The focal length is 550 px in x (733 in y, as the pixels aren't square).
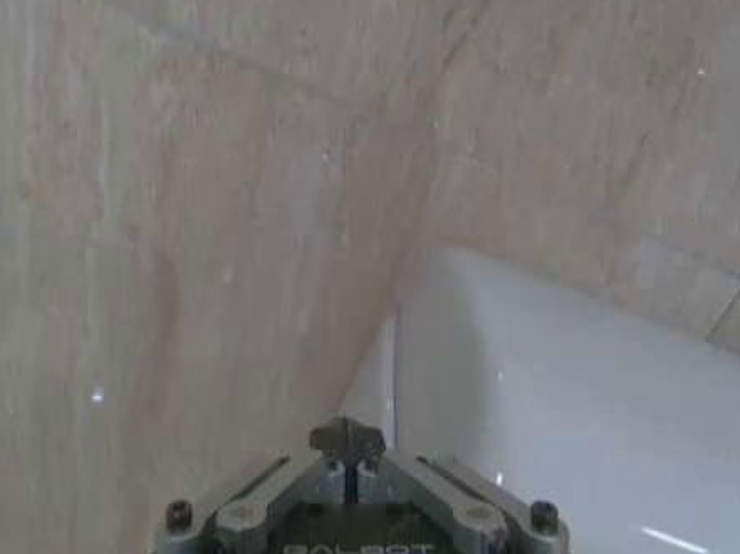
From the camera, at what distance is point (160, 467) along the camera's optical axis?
0.388 metres

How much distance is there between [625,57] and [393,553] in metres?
0.253

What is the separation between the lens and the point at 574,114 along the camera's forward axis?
31.1 centimetres

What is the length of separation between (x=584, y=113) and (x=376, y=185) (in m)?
0.118

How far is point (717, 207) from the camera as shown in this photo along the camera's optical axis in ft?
1.096

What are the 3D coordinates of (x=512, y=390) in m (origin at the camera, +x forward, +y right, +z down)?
(0.205, 0.052, 0.031)

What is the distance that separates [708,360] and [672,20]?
0.132 metres

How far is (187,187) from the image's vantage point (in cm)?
31.5

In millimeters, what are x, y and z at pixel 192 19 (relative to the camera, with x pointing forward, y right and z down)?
(282, -95, -102)

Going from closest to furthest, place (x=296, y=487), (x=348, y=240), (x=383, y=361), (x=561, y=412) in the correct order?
(x=296, y=487), (x=561, y=412), (x=383, y=361), (x=348, y=240)

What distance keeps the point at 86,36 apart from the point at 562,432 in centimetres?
27.3

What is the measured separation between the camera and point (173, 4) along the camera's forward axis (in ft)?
0.914

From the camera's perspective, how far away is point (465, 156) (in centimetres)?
31.7

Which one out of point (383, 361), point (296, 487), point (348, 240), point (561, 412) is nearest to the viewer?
point (296, 487)

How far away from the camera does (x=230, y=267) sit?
0.334m

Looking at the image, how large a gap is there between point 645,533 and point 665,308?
7.97 inches

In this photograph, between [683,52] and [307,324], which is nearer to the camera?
[683,52]

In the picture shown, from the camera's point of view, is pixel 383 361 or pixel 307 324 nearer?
pixel 383 361

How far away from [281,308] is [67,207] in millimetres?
137

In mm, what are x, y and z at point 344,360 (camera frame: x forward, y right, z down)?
(364, -17, 41)

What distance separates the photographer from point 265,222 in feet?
1.066

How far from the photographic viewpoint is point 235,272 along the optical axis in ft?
1.099

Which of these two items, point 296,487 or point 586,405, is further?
point 586,405
